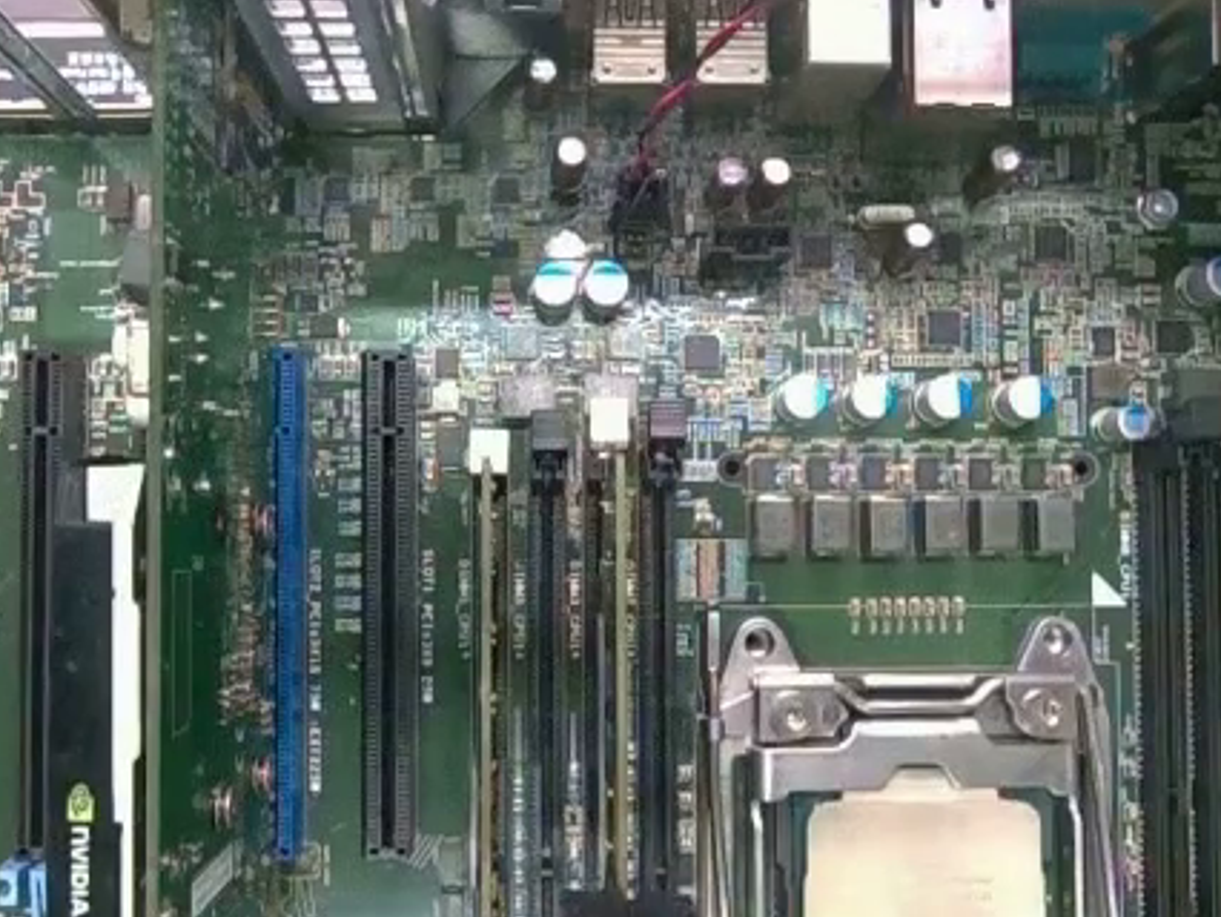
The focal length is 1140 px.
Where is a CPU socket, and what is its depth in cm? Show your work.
Position in the image: (918, 895)
Edge pixels: (715, 848), (1116, 848)
Size in the image = 1116 − 715 = 401 px
Physical size ≈ 7.3 cm
Distance = focal length × physical size ÷ size in the image = 1140 × 7.3 ÷ 401 = 20.8 cm
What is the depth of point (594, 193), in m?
0.213
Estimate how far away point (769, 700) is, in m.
0.206
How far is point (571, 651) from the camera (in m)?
0.208
